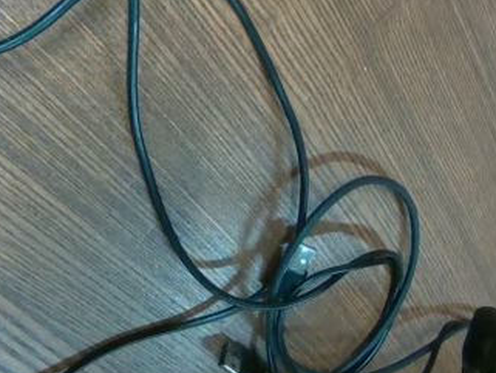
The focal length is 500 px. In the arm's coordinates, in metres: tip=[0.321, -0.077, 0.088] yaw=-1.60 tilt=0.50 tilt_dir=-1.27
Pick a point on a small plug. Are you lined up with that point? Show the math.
Small plug: pixel (241, 364)
Where the gripper would land: (100, 169)
Offset right in the picture ~ 0.058 m
Offset up in the picture ~ -0.104 m
Picture right, in the arm's axes = (cos(yaw), sin(yaw)) = (cos(-1.60), sin(-1.60)) = (-0.029, -1.000)
Picture up, in the arm's axes = (-sin(yaw), cos(yaw)) = (1.000, -0.029)
Move = offset right * picture right + offset up * picture up = 0.058 * (-0.029, -1.000) + (-0.104) * (1.000, -0.029) = (-0.106, -0.055) m
Goal = tip + move = (0.321, -0.077) + (-0.106, -0.055) = (0.215, -0.132) m
Length of the move = sqrt((-0.106)**2 + (-0.055)**2) = 0.119 m
Lined up (within 0.02 m)? 0.119 >= 0.02, so no
